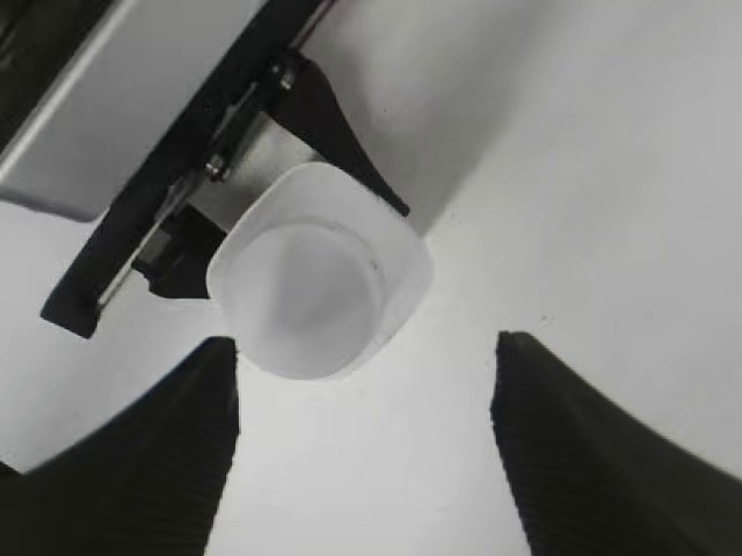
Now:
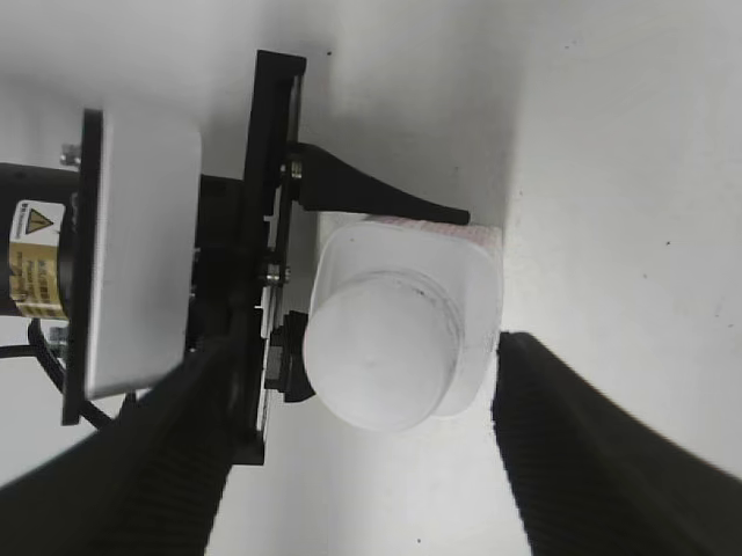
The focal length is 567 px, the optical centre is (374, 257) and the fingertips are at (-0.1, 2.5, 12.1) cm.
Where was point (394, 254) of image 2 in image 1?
[354, 215]
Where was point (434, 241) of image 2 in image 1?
[394, 222]
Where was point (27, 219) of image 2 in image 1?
out of view
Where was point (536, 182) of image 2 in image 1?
[470, 215]
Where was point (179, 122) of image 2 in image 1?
out of view
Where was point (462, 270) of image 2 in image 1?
[406, 260]
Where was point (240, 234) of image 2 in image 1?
[202, 106]
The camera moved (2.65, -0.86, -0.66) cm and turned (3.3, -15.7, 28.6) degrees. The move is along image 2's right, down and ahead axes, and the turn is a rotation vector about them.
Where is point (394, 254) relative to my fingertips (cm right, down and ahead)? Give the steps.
Match in image 1: (354, 215)
Lens distortion: small
Corrected for the turn = (354, 215) rotated by (-3.3, 15.7, -28.6) degrees = (495, 222)
Shift in x = 495 - 394 = 101 px
Pixels from centre = 495 - 374 = 121 px
Depth = (focal length * move right - pixels from centre * move ahead) / shift = (567 * 2.65 - 121 * (-0.66)) / 101 = (1502.55 - (-79.86)) / 101 = 1582.41 / 101 = 15.7 cm
Right of the camera = (x - centre x) * depth / focal length = (394 - 374) * 15.7 / 567 = 0.6 cm
Down from the camera = (y - centre y) * depth / focal length = (254 - 257) * 15.7 / 567 = -0.1 cm
Offset = (right, down, depth) - fingertips = (0.6, -0.1, 15.7) - (-0.1, 2.5, 12.1) = (0.7, -2.6, 3.6) cm
Would closing now pinch that exact spot? no
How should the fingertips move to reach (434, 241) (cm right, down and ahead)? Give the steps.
Match in image 1: (394, 222)
Lens distortion: small
Corrected for the turn = (394, 222) rotated by (-3.3, 15.7, -28.6) degrees = (536, 208)
Shift in x = 536 - 434 = 102 px
Pixels from centre = 536 - 374 = 162 px
Depth = (focal length * move right - pixels from centre * move ahead) / shift = (567 * 2.65 - 162 * (-0.66)) / 102 = (1502.55 - (-106.92)) / 102 = 1609.47 / 102 = 15.8 cm
Right of the camera = (x - centre x) * depth / focal length = (434 - 374) * 15.8 / 567 = 1.7 cm
Down from the camera = (y - centre y) * depth / focal length = (241 - 257) * 15.8 / 567 = -0.4 cm
Offset = (right, down, depth) - fingertips = (1.7, -0.4, 15.8) - (-0.1, 2.5, 12.1) = (1.8, -2.9, 3.7) cm
Would closing now pinch that exact spot? no
